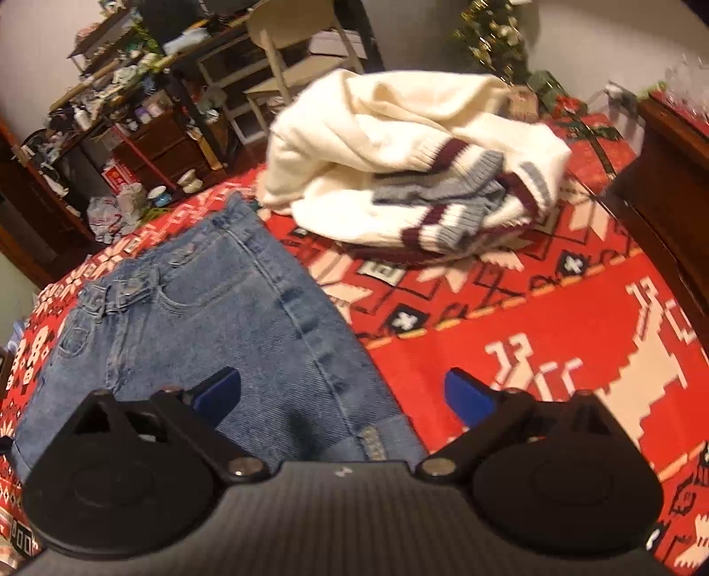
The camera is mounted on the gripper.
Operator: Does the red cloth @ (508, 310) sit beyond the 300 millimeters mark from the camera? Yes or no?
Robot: no
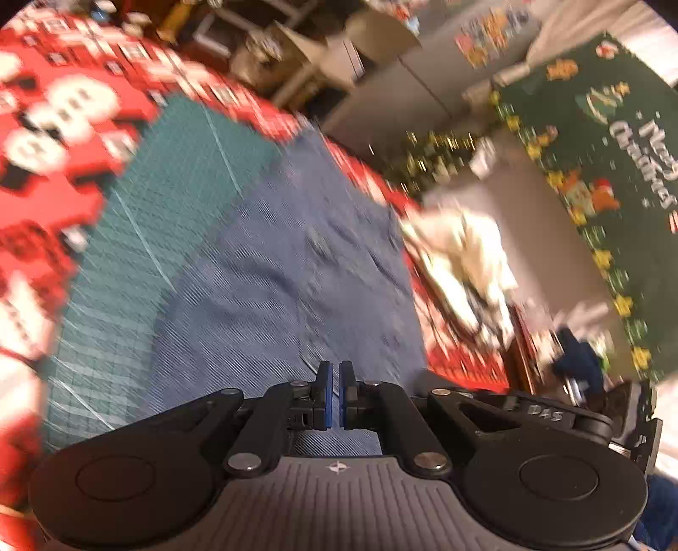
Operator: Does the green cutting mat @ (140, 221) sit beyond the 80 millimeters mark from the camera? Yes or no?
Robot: yes
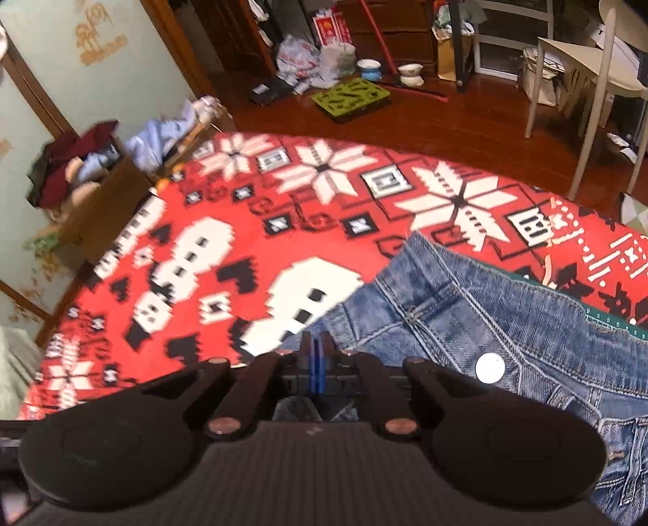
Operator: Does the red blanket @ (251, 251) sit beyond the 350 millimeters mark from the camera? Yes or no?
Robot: no
